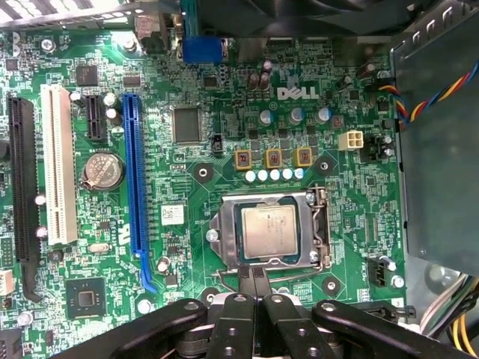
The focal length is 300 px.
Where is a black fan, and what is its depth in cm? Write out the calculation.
Pixel: (233, 18)
Edge pixels: (200, 18), (414, 18)
Span in the image = 414 − 200 = 214 px
Actual span ≈ 9.0 cm
Distance = focal length × actual span ÷ span in the image = 300 × 9.0 ÷ 214 = 12.6 cm
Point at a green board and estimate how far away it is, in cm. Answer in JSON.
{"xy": [363, 190], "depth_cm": 18.9}
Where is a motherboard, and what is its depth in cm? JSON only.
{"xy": [159, 172], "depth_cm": 17.7}
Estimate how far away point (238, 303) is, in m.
0.110
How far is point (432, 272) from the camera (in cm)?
20.1
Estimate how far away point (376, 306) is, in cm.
18.3
